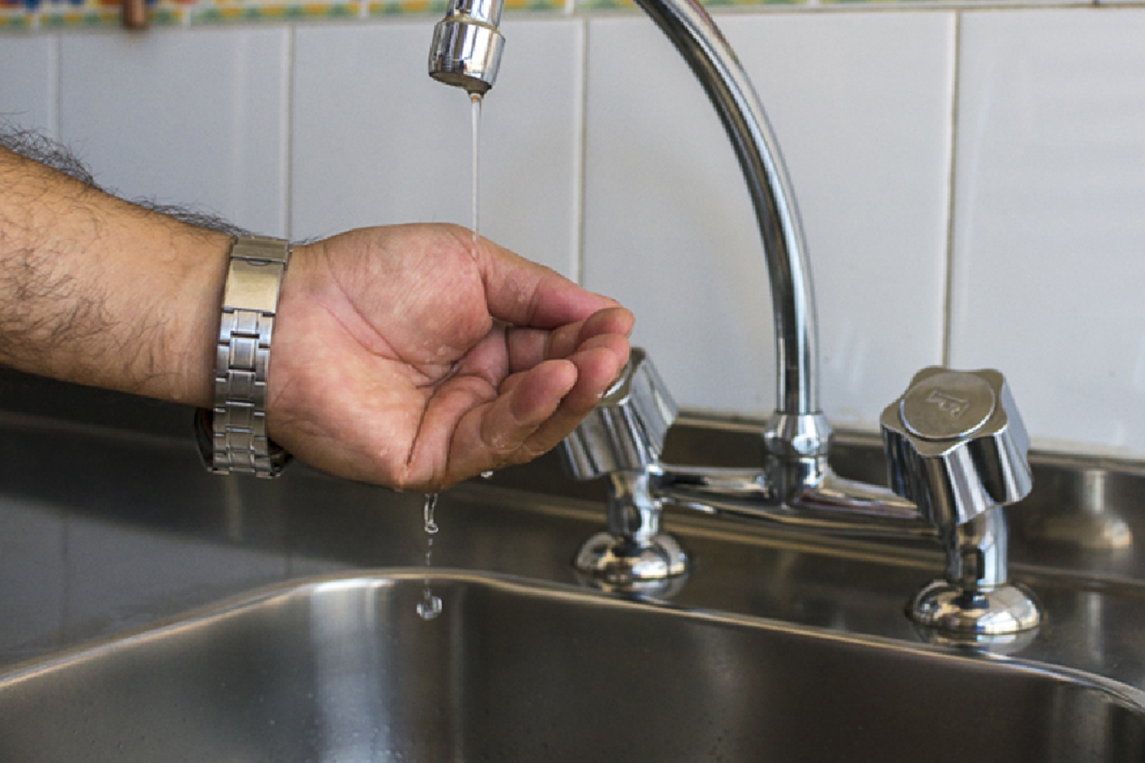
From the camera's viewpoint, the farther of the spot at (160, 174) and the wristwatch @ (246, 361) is the spot at (160, 174).
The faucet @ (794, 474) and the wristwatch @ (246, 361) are 17.6cm apart.
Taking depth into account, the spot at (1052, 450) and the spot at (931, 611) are 8.7cm apart.
